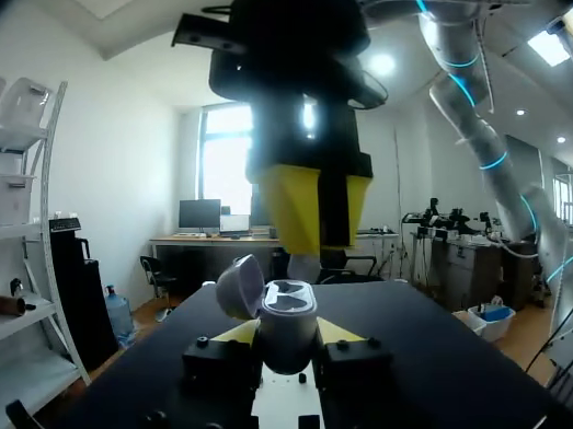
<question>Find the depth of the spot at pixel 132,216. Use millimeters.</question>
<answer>2035 mm</answer>
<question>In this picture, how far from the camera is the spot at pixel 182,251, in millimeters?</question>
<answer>2562 mm</answer>
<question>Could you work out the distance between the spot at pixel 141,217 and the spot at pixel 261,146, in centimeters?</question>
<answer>264.7 cm</answer>
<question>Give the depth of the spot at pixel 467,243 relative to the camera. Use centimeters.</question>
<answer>136.0 cm</answer>
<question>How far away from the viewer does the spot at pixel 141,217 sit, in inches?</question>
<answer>86.8 in</answer>
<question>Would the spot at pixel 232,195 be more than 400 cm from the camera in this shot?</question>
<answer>No</answer>
